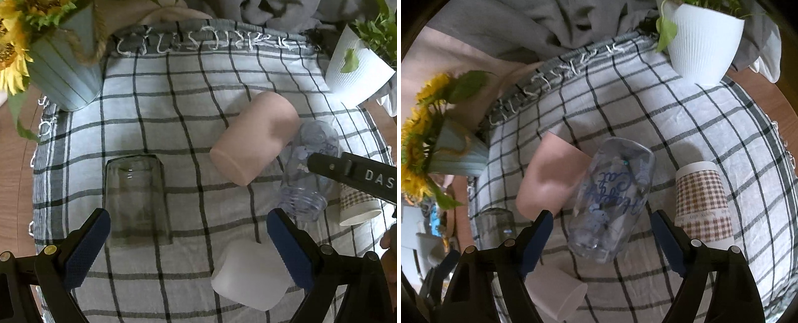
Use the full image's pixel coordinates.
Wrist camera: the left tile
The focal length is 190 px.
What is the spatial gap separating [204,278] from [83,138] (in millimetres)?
251

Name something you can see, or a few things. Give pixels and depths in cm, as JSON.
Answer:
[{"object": "pink cup", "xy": [254, 139], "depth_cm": 19.7}]

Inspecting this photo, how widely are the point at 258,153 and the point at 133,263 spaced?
189 mm

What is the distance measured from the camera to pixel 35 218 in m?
0.191

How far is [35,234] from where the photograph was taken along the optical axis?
0.597 feet

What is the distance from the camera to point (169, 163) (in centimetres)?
24.0

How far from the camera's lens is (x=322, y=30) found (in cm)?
32.6

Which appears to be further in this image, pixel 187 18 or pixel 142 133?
pixel 187 18

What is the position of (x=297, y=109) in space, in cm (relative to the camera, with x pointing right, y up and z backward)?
(17.6, 9.0, -29.5)

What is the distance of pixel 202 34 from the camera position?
12.46 inches

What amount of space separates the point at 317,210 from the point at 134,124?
26.4cm

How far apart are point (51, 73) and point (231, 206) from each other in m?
0.285

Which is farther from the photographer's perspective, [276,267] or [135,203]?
[135,203]

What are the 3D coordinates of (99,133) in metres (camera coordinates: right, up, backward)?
(-0.145, 0.041, -0.250)

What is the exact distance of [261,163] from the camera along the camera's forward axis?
0.676 feet

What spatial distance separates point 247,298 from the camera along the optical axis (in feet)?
0.451

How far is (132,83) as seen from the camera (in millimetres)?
291

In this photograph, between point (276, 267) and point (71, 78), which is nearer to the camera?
point (276, 267)
